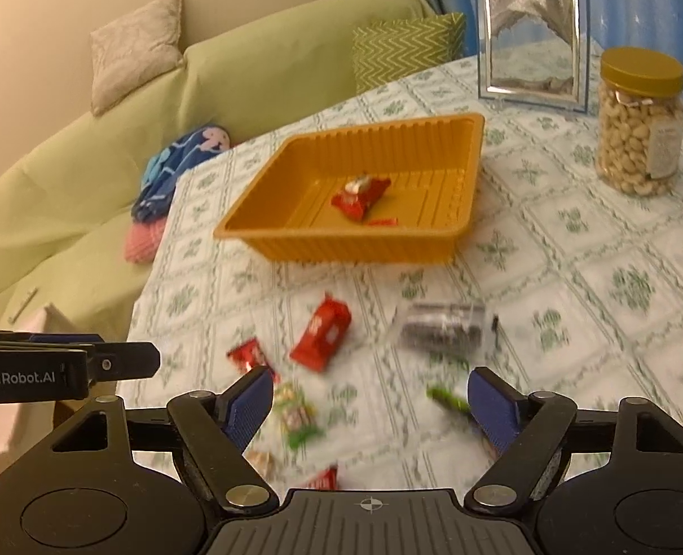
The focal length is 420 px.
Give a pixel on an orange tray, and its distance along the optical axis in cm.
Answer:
(282,165), 53.6 cm

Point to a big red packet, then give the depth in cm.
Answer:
(322, 338), 34.9 cm

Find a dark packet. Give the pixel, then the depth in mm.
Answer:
(443, 329), 317 mm

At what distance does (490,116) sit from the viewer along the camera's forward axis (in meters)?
0.556

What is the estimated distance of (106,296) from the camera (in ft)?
4.129

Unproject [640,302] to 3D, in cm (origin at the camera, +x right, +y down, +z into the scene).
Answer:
(24.2, 2.1, 28.1)

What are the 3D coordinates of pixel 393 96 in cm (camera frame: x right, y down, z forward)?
(9.1, -32.4, 70.6)

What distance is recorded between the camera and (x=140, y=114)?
4.610 ft

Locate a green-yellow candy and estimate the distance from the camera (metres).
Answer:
(294, 412), 0.307 metres

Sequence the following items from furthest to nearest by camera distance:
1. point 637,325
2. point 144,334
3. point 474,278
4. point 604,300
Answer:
point 144,334 > point 474,278 > point 604,300 > point 637,325

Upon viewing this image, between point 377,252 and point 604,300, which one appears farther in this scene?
point 377,252

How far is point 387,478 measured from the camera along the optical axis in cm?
26.7

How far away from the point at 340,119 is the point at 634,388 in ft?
2.065

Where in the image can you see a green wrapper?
(446, 397)

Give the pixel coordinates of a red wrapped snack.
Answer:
(359, 194)

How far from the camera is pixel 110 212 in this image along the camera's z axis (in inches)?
65.49

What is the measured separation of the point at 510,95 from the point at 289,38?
106.8cm

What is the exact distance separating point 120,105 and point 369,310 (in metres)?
1.524

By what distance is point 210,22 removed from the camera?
1.474 meters

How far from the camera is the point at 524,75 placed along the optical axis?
51.7cm

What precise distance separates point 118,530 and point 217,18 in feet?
6.149

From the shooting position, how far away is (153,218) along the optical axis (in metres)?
1.226

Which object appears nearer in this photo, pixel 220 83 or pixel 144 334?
pixel 144 334
